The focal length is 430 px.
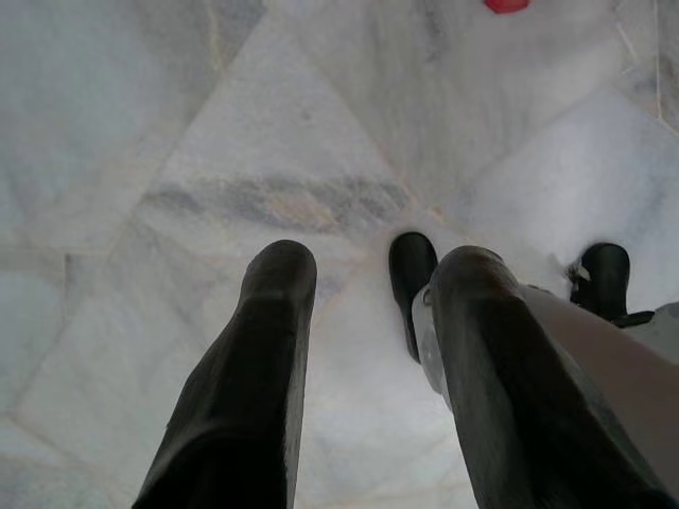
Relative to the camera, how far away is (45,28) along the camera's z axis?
0.623m

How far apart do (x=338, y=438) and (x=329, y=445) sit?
20 millimetres

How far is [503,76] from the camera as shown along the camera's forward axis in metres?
0.611

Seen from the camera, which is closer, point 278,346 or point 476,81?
point 278,346

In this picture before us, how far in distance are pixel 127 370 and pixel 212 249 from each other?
9.34 inches

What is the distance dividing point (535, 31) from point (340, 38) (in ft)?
0.902

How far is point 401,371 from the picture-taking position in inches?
25.97

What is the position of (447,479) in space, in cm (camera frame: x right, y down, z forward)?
(16.3, 35.3, 68.0)

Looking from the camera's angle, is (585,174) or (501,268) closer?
(501,268)

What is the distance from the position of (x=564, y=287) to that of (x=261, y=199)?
0.468 meters

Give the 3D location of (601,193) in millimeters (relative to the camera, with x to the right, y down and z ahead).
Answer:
(374, -91, 626)

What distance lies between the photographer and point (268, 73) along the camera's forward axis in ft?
2.029

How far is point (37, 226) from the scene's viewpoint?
65.2 centimetres

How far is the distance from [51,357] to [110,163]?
12.57 inches

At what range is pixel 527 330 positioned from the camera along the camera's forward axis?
7.0cm

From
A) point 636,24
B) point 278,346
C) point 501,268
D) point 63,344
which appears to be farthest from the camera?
point 63,344

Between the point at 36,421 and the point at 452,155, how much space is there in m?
0.768

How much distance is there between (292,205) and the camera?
637 mm

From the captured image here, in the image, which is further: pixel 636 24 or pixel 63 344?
pixel 63 344

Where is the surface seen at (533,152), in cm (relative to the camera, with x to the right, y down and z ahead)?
(27.3, -14.9, 62.1)

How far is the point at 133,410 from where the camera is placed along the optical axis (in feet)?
2.235

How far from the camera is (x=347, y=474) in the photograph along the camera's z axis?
0.681m

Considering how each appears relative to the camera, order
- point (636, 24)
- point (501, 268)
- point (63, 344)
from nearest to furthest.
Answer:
point (501, 268), point (636, 24), point (63, 344)
